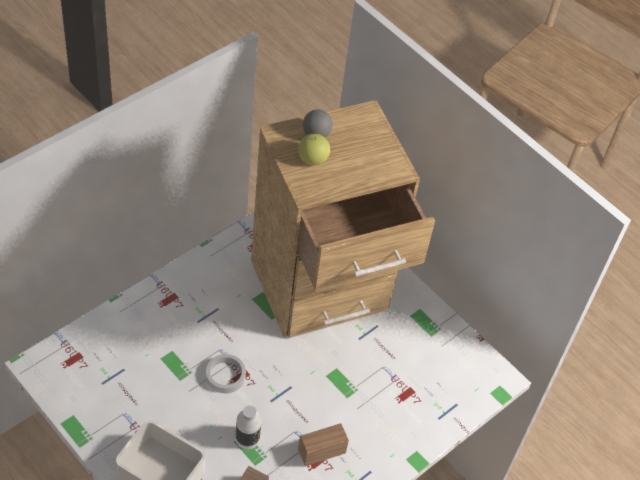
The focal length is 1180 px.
Input: how far away is point x=587, y=443 from the camera in this shot
I need it in metres. Leave out the unit.
Output: 3.70
Input: quick check: point x=321, y=102 or the bin at pixel x=159, y=456 closer to cam?
Output: bin at pixel x=159, y=456
Input: At what distance from the camera does the bottle at pixel x=248, y=428 appear? I need it in metres. Leave out the unit.
Output: 2.63
Input: how far is the block at pixel x=323, y=444 from point x=244, y=238 in real life
I need it in metres. Leave out the unit.
Output: 0.65
Input: Which one is farther, camera-wise: point x=171, y=475 or point x=244, y=238?
Output: point x=244, y=238
Input: I want to know how far the bin at pixel x=159, y=456 is from the bottle at pixel x=248, y=428. I need it in metres. Leave out the unit.
Output: 0.22
